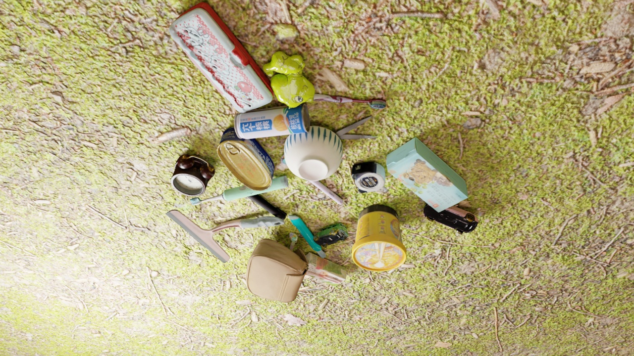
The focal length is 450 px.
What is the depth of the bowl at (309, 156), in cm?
88.2
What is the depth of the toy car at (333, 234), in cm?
110.3
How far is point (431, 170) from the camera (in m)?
0.89
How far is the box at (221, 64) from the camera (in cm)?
77.2
